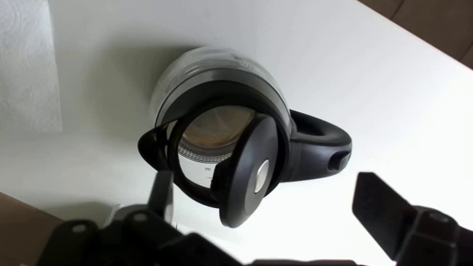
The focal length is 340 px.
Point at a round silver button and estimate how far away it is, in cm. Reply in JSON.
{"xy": [262, 170], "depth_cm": 27.4}
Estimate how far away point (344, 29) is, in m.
0.464
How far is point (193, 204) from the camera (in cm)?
55.3
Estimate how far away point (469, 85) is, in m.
0.494
